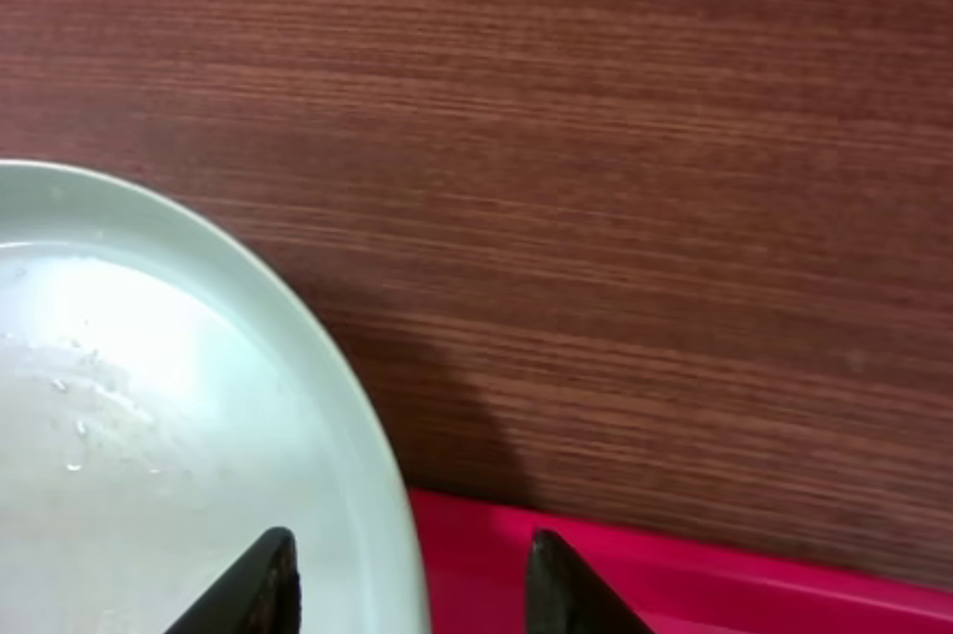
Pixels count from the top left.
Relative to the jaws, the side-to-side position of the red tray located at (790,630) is 7.5 centimeters right.
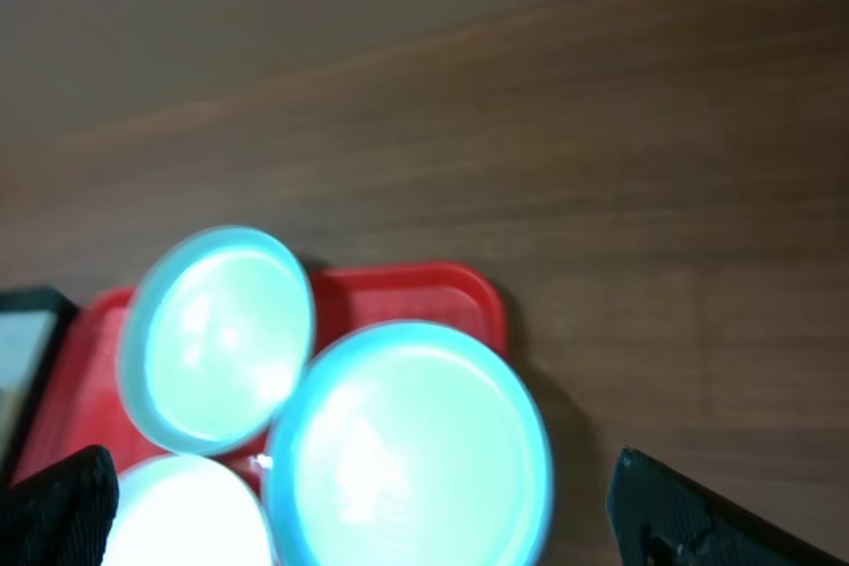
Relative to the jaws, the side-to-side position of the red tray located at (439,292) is 5.5 centimeters right.
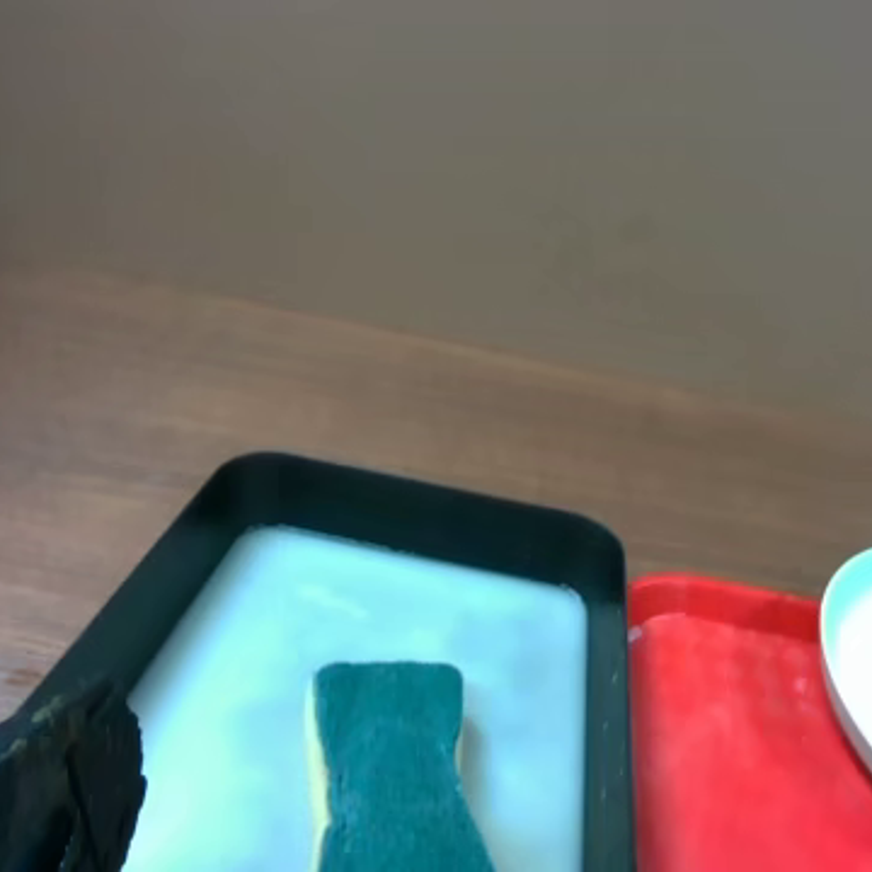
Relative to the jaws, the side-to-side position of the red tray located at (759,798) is 8.8 centimeters right.
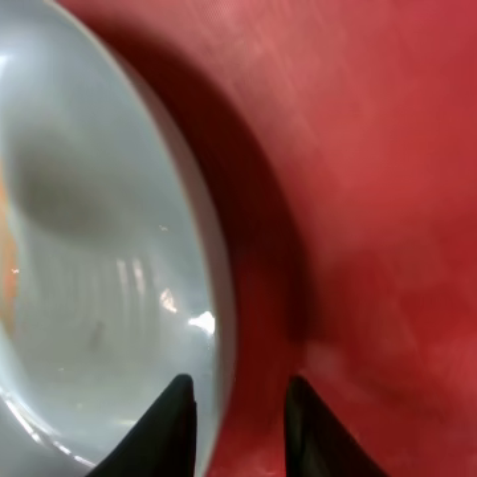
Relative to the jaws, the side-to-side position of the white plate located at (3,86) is 8.0 centimeters left.
